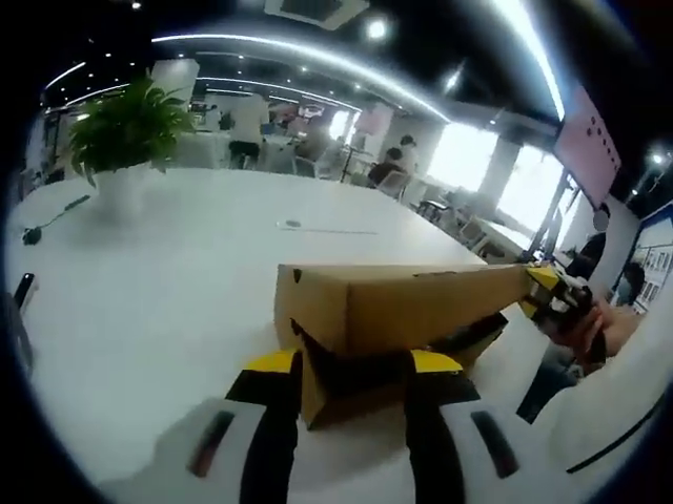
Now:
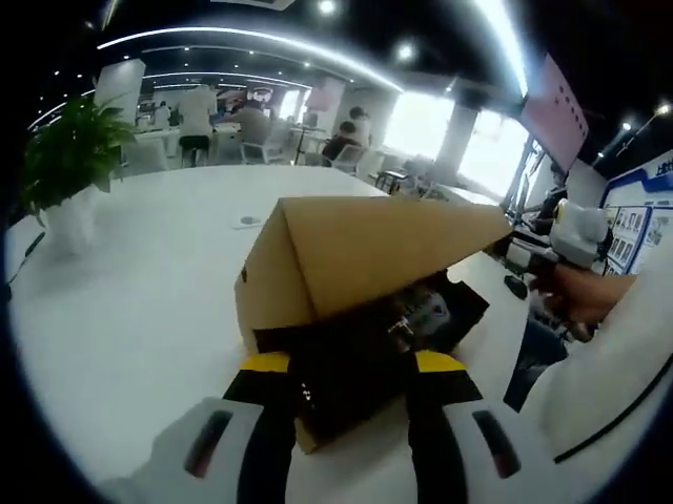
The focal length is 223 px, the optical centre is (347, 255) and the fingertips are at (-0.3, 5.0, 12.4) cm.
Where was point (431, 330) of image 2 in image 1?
[445, 337]
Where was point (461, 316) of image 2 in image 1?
[477, 328]
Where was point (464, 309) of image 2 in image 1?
[482, 323]
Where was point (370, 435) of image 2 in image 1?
[375, 424]
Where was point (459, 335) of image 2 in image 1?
[476, 345]
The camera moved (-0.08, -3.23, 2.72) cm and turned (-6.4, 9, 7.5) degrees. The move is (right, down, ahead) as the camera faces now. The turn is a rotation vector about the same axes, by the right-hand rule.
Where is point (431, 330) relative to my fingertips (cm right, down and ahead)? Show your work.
In image 1: (445, 337)
Lens distortion: large, but it has little effect on this depth
Corrected for the turn = (445, 337) rotated by (6.4, -9, -7.5) degrees = (411, 296)
Shift in y = 296 − 330 = -34 px
Pixels from centre = 296 − 255 = 41 px
Depth = (focal length × move down − pixels from centre × move ahead) ÷ shift = (223 × (-3.23) − 41 × 2.72) ÷ (-34) = (-720.29 − 111.52) ÷ (-34) = -831.81 ÷ (-34) = 24.5 cm
Right of the camera ≈ 10.1 cm
Down from the camera ≈ 9.0 cm
From the fingertips = (right, down, depth) − fingertips = (10.1, 9.0, 24.5) − (-0.3, 5.0, 12.4) = (10.4, 4.0, 12.1) cm
Between the fingers? no
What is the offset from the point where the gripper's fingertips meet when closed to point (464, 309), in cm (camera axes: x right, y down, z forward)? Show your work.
In image 1: (482, 323)
Lens distortion: too large to triangulate
Estimated depth ≈ 28.9 cm
Right of the camera ≈ 17.1 cm
Down from the camera ≈ 7.8 cm
From the fingertips = (right, down, depth) − fingertips = (17.1, 7.8, 28.9) − (-0.3, 5.0, 12.4) = (17.4, 2.8, 16.5) cm
Between the fingers? no
